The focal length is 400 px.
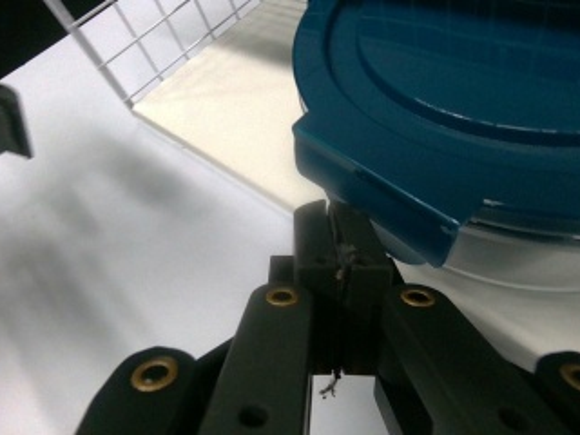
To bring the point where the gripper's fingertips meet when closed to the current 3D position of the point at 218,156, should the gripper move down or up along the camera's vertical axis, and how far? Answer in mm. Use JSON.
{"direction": "up", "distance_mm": 39}

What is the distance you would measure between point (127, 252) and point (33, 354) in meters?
0.062

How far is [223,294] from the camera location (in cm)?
17.6

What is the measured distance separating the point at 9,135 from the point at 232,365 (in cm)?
12.8

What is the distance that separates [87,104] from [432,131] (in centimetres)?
29.8

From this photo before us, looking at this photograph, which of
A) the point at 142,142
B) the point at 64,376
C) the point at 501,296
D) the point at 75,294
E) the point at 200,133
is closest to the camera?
the point at 501,296

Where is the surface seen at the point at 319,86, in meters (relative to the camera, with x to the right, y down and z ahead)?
(0.008, -0.034, 0.102)

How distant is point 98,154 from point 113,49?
143mm

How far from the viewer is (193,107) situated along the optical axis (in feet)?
0.795

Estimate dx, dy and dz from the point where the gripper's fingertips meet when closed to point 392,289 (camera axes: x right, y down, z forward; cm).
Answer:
(1.1, 0.7, -3.8)

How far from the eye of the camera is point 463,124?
0.085 m

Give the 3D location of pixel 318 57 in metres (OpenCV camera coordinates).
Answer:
(0.008, -0.047, 0.116)

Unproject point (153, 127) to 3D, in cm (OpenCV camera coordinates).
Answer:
(-9.2, -6.0, 26.4)

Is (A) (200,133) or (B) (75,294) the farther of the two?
(A) (200,133)

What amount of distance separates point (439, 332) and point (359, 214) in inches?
1.34

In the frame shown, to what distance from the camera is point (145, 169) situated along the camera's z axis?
0.790 ft

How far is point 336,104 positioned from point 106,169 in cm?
20.2

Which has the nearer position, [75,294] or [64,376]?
[64,376]

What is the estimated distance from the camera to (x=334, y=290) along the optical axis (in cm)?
7.7

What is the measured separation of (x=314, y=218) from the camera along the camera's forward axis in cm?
9.3

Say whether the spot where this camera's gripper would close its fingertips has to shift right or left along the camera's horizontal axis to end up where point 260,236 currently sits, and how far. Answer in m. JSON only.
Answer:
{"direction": "left", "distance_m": 0.022}

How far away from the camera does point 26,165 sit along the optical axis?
0.278 metres

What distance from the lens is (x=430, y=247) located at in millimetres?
81

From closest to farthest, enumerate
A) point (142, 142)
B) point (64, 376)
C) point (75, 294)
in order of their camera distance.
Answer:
point (64, 376), point (75, 294), point (142, 142)

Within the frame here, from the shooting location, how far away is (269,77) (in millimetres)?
239

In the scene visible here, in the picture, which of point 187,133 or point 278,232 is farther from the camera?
point 187,133

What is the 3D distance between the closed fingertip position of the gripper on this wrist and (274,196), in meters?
0.077
